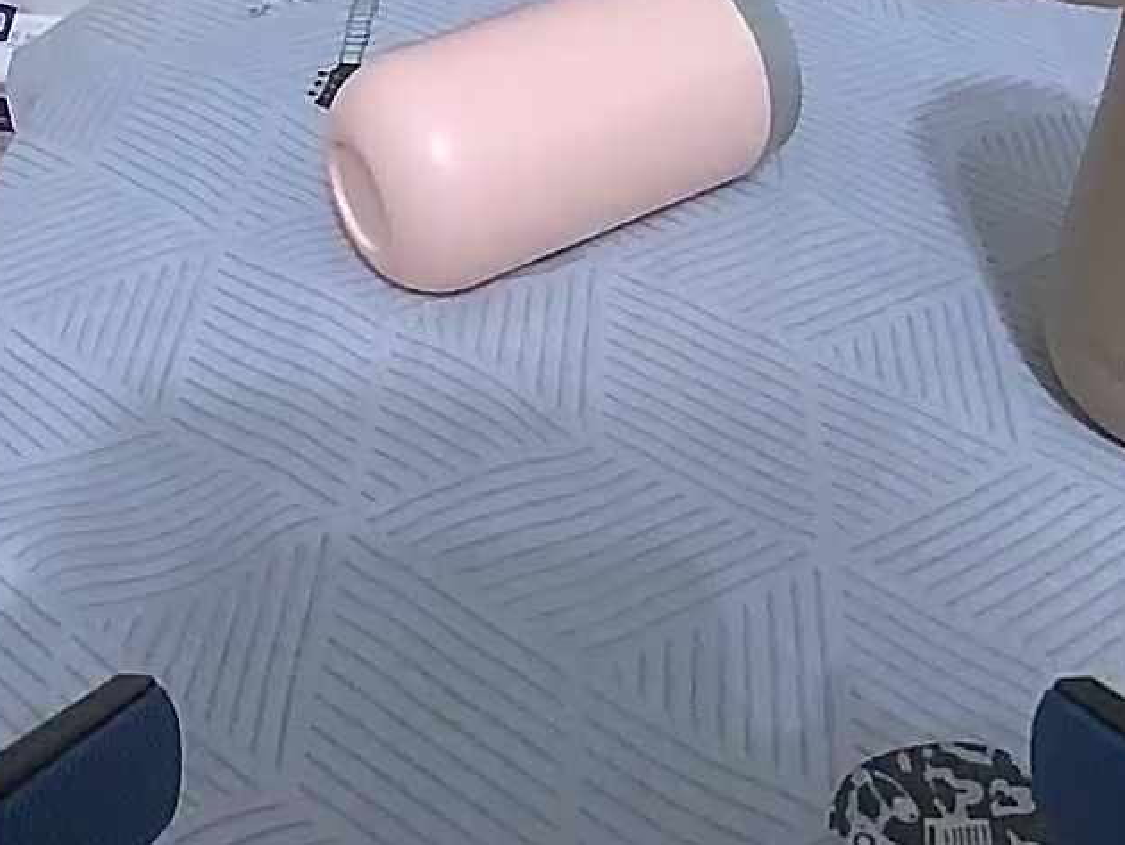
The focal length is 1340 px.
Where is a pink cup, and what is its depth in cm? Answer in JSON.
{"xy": [559, 129], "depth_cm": 31.3}
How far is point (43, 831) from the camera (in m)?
0.10
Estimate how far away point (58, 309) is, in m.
0.33
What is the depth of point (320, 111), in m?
0.39
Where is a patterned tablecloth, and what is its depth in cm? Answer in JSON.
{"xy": [577, 527], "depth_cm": 28.2}
